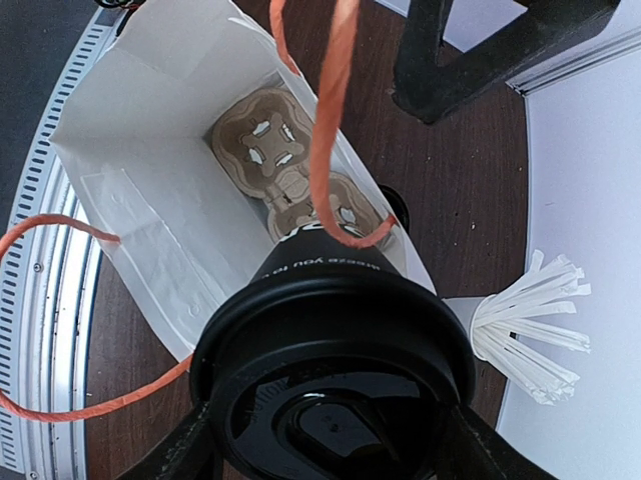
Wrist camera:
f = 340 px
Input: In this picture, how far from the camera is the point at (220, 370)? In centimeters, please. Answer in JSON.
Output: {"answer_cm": 7.8}
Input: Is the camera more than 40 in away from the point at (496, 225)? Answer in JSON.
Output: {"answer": false}
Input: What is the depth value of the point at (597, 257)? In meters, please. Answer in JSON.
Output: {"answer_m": 0.490}
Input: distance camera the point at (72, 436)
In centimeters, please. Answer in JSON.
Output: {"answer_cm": 27.9}
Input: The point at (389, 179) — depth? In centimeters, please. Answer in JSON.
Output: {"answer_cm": 47.7}
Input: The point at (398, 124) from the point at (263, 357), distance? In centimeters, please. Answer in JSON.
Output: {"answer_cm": 48.3}
